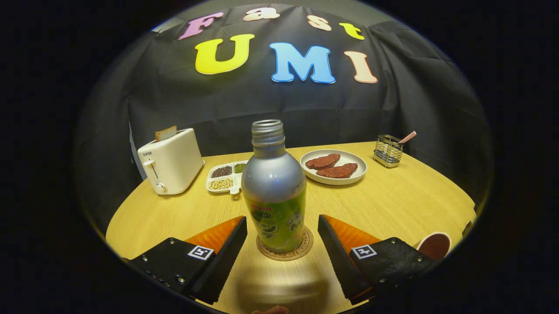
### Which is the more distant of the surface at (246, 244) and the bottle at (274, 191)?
Probably the surface at (246, 244).

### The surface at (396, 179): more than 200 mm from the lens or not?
yep

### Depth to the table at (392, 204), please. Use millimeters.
Around 238 mm.

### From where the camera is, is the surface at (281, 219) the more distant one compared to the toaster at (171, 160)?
nope

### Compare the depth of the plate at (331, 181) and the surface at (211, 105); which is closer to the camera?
The plate at (331, 181) sits closer.

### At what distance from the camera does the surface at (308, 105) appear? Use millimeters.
About 633 mm from the camera.

